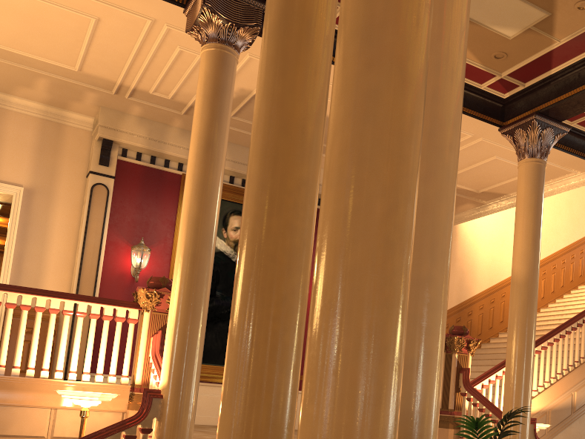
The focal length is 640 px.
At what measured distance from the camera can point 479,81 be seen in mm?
8284

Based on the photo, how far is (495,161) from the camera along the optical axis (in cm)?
1092

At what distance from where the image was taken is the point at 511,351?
25.3 feet

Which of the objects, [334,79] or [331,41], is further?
[331,41]

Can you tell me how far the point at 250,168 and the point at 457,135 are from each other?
1.18 m

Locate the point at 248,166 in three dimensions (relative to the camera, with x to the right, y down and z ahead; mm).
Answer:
(-205, -241, 3154)

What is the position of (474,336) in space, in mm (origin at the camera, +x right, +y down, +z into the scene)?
(4041, 2542, 13774)

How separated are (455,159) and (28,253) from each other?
8500 millimetres

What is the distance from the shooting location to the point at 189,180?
632 centimetres

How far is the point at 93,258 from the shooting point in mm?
10428

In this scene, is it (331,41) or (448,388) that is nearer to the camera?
(331,41)

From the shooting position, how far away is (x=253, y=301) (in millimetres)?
2876

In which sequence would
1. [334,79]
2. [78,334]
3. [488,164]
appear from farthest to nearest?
[488,164]
[78,334]
[334,79]

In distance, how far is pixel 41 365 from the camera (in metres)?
10.1

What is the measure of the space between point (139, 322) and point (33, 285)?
3.84 m

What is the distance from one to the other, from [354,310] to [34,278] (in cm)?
924

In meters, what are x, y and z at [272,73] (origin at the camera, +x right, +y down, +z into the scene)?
(-0.09, -0.67, 3.18)

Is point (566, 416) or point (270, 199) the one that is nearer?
point (270, 199)

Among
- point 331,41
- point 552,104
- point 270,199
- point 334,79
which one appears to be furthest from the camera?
point 552,104

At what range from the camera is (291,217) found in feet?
9.77

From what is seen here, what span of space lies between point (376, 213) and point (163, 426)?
4.20 metres

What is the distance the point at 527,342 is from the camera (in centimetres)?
765

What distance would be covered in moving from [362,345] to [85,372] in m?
5.37
